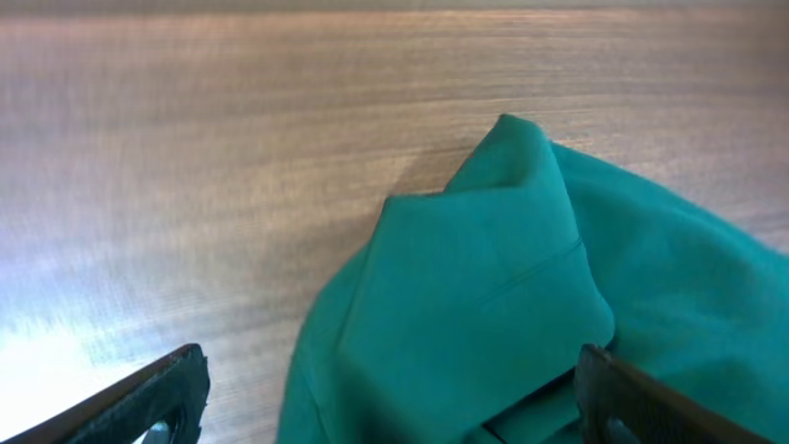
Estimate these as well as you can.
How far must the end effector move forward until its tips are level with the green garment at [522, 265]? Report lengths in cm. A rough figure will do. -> 7
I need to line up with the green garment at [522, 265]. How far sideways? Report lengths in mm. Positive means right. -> 52
